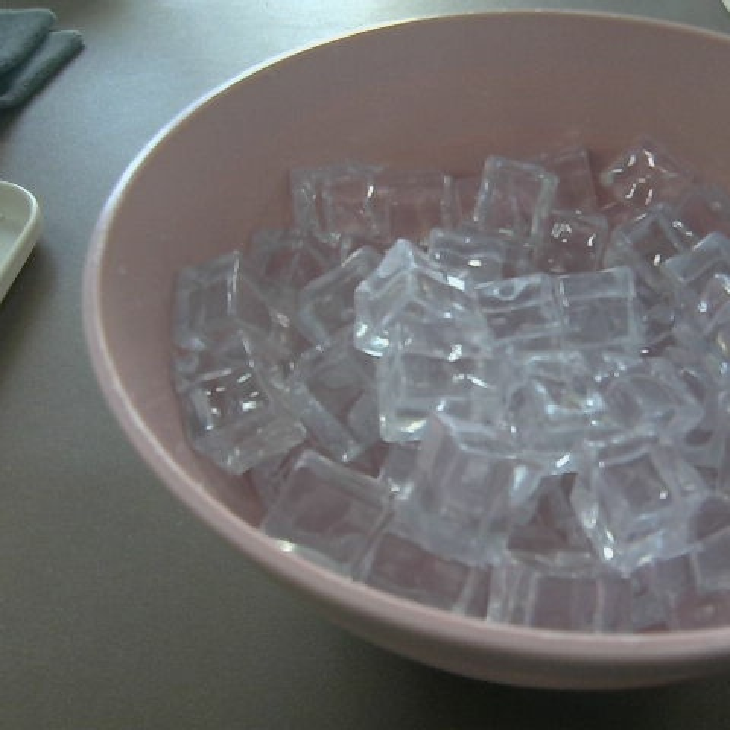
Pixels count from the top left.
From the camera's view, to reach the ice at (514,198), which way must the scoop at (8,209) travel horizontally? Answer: Right
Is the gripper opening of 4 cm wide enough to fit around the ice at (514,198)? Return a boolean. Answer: True
